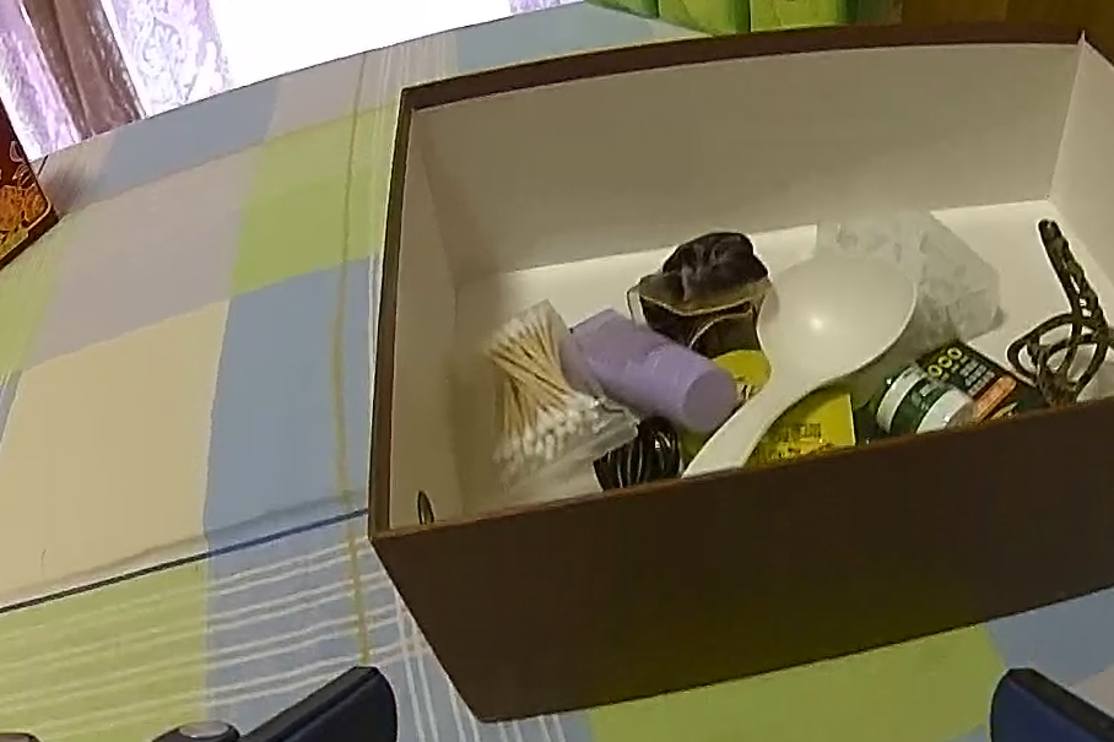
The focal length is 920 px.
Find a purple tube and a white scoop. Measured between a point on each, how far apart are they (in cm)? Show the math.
Purple tube: at (633, 362), depth ~ 36.3 cm
White scoop: at (831, 313), depth ~ 38.8 cm
Difference across the image ~ 8.7 cm
Depth difference = 38.8 - 36.3 = 2.5 cm
Distance = sqrt(difference across the image**2 + depth difference**2) = sqrt(8.7**2 + 2.5**2) = 9.1 cm
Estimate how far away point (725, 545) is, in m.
0.24
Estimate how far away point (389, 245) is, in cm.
29.8
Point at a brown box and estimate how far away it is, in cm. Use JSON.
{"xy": [551, 180], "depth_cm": 41.4}
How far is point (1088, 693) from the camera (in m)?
0.30
